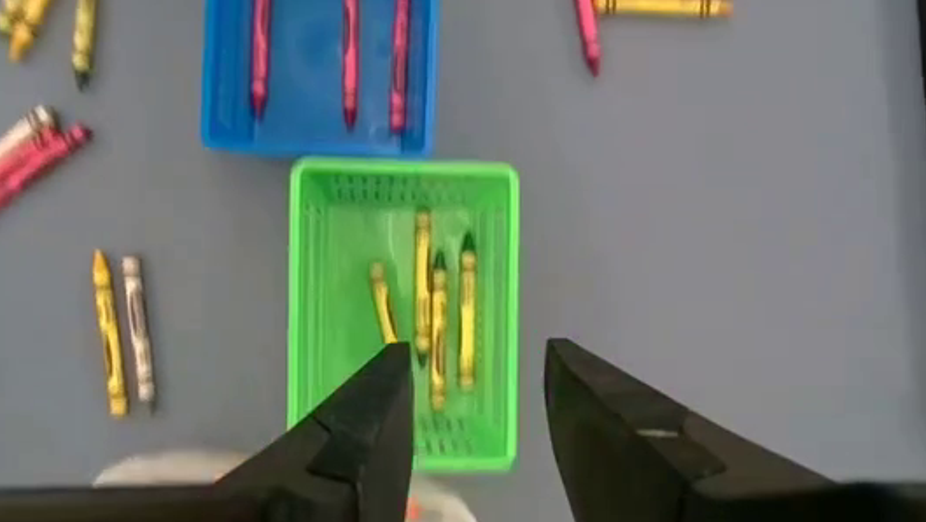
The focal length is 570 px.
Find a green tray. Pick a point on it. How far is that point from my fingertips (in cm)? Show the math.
Where the fingertips would meet: at (476, 374), depth ≈ 10.9 cm
Green tray: at (403, 307), depth ≈ 33.3 cm
Forward = object depth - fingertip depth = 33.3 - 10.9 = 22.4 cm
Right of the fingertips ≈ -2.1 cm
Down from the fingertips ≈ -0.1 cm
Straight-line distance = √(forward² + right² + down²) = √(22.4² + (-2.1)² + (-0.1)²) = 22.5 cm
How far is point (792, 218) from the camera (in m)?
0.357
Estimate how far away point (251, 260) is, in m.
0.328
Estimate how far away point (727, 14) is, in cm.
35.4
